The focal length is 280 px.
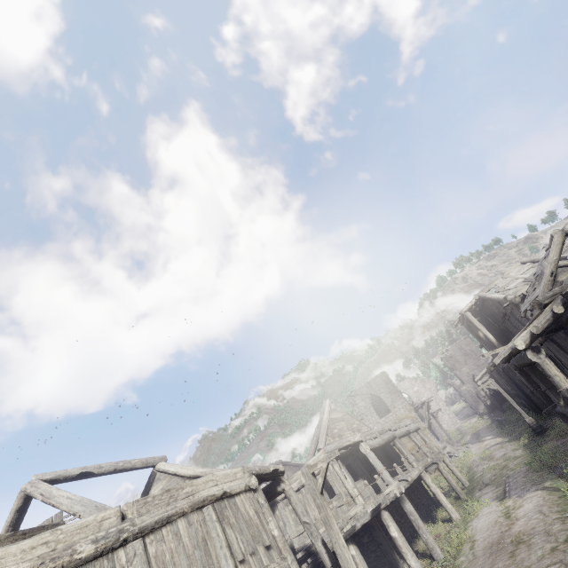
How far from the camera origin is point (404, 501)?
13266 mm

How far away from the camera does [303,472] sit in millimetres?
9727

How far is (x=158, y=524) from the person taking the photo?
743 centimetres

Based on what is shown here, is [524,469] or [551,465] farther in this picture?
[524,469]

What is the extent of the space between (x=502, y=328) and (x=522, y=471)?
16478mm

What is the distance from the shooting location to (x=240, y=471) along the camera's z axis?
34.9 feet

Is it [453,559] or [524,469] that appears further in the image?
[524,469]

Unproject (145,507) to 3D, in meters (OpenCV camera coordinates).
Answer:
(-3.70, 5.94, 7.56)

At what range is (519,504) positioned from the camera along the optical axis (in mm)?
11930

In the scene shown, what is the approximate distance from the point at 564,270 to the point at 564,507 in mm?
14783

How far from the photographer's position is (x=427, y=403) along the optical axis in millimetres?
32594

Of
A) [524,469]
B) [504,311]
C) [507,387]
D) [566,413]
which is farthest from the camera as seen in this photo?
[507,387]

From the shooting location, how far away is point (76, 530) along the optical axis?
627 cm

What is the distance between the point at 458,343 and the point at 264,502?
5472 centimetres

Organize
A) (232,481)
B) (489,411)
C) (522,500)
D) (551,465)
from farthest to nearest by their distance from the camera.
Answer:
(489,411) → (551,465) → (522,500) → (232,481)

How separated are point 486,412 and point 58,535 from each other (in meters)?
55.9

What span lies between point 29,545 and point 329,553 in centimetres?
972

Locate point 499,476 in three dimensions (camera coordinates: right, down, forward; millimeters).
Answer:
(13688, 12220, 18062)

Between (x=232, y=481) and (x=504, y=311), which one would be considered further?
(x=504, y=311)

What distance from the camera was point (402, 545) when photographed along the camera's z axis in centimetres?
1094

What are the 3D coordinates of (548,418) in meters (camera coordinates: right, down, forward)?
(23.21, 11.82, 24.97)

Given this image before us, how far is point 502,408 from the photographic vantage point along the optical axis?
38.3m

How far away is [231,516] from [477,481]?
64.4ft
